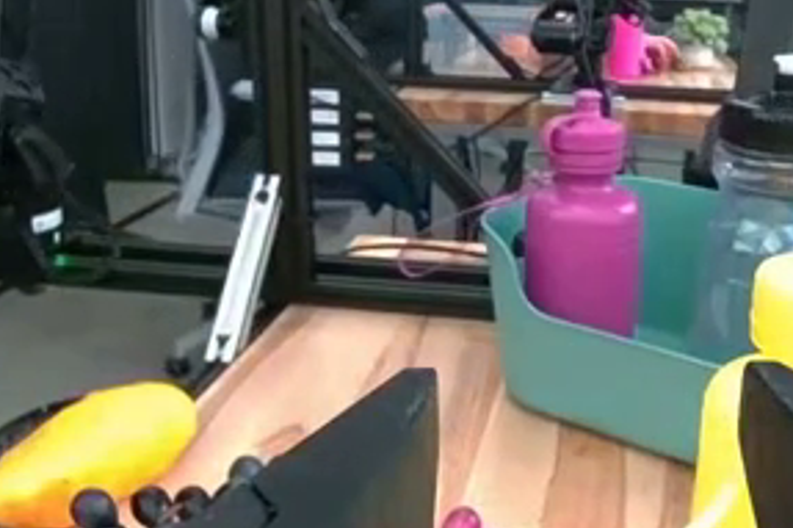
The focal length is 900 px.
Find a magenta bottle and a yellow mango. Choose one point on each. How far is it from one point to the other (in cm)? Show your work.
Magenta bottle: pixel (587, 225), depth ≈ 52.9 cm
Yellow mango: pixel (106, 446), depth ≈ 45.1 cm
Offset across the image ≈ 27.2 cm
Depth offset = 52.9 - 45.1 = 7.8 cm
Total distance = √(offset across the image² + depth offset²) = √(27.2² + 7.8²) = 28.3 cm
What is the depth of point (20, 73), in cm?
72.1
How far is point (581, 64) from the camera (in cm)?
169.6
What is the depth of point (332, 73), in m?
0.671
